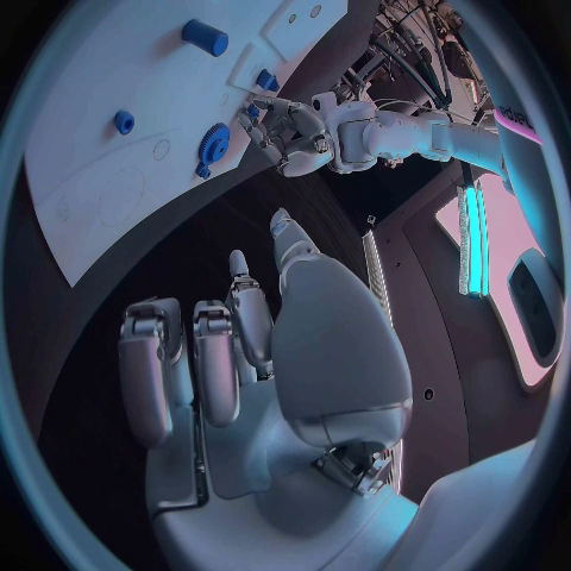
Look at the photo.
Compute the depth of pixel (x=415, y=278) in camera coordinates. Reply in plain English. About 169 cm.
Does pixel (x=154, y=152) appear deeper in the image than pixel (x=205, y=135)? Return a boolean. False
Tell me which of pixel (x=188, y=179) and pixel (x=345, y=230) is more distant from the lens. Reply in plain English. Pixel (x=345, y=230) is the farther one.
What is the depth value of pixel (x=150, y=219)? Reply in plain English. Roughly 21 cm.
